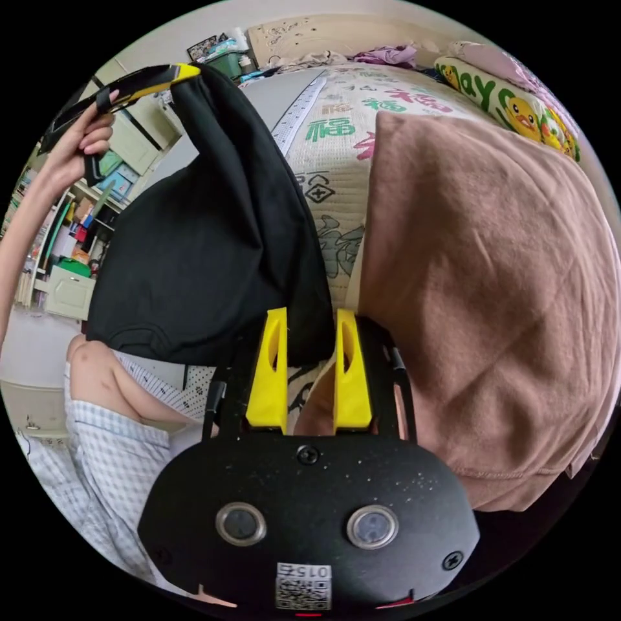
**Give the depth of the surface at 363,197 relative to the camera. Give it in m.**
0.212

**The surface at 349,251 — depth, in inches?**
8.0

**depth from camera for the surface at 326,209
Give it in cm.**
21.9

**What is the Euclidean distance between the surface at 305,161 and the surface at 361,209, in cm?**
15.1

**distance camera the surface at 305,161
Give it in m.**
0.244

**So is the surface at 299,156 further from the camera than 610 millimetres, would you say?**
No.

